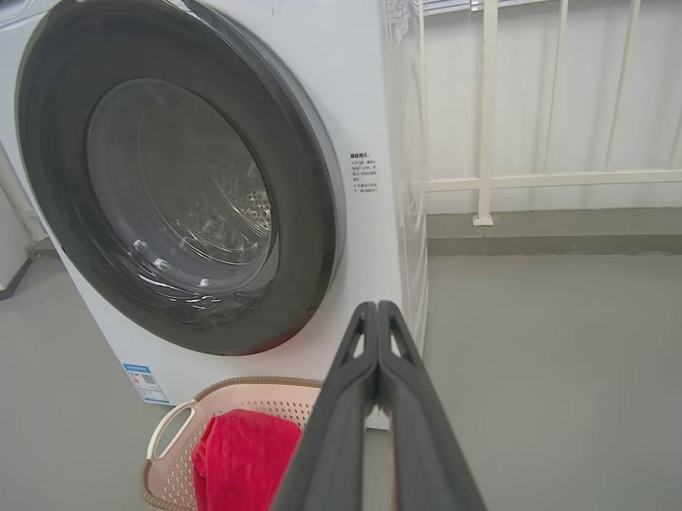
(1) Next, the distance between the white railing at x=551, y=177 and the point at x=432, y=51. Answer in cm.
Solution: 64.7 centimeters
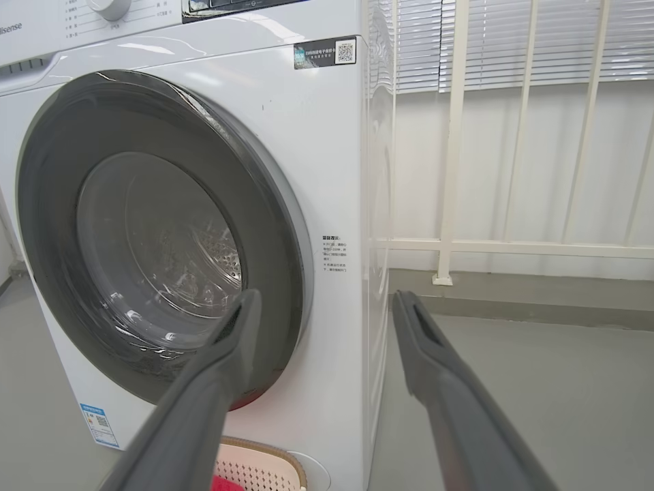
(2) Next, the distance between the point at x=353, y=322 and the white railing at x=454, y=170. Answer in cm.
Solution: 105.6 centimeters
